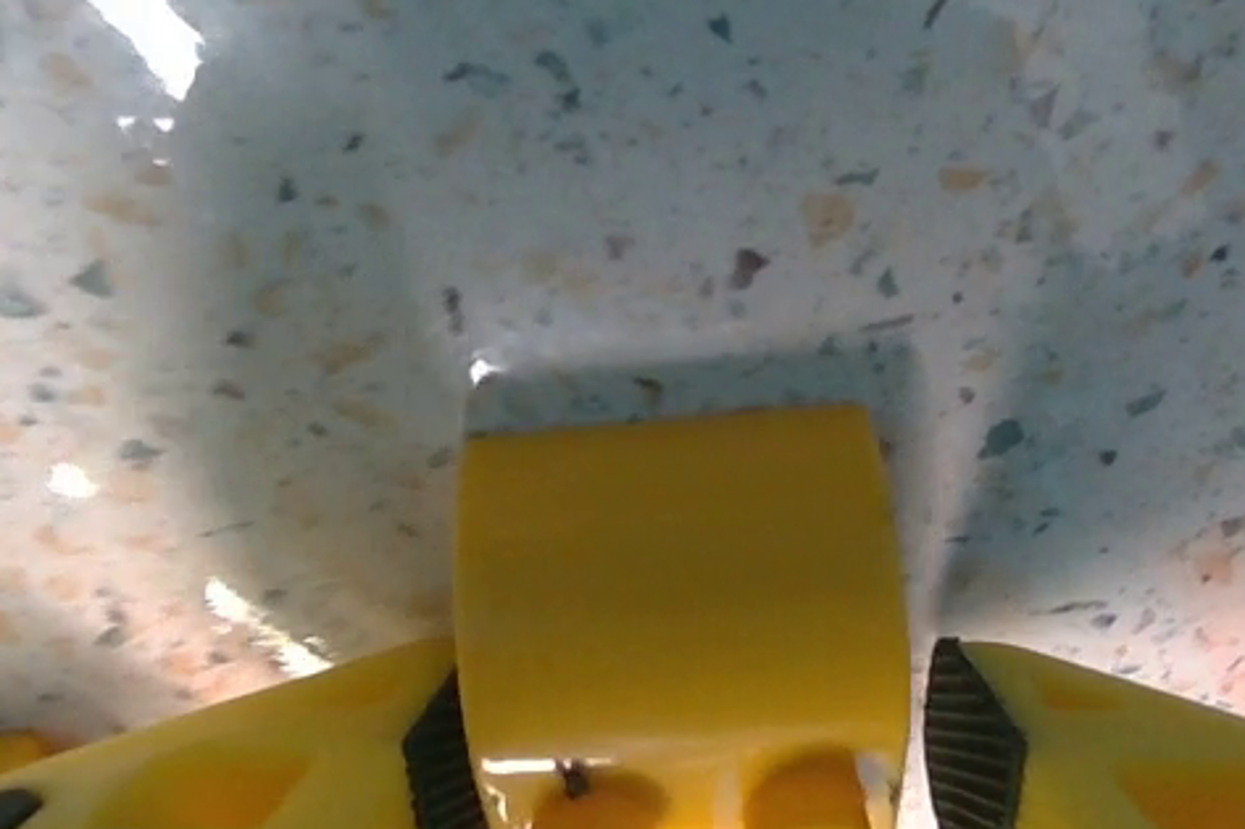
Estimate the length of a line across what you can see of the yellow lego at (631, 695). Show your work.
Physical size ≈ 3.0 cm
Endpoints: (463, 711), (906, 670)
Size in pixels = √((906 − 463)² + (711 − 670)²) = 445 px
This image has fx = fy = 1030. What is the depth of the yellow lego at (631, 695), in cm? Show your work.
Distance = focal length × physical size ÷ size in pixels = 1030 × 3.0 ÷ 445 = 6.9 cm
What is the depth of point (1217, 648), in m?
0.103
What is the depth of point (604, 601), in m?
0.070
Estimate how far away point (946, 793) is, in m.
0.084
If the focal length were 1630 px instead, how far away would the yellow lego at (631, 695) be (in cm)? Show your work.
Distance = focal length × physical size ÷ size in pixels = 1630 × 3.0 ÷ 445 = 11.0 cm
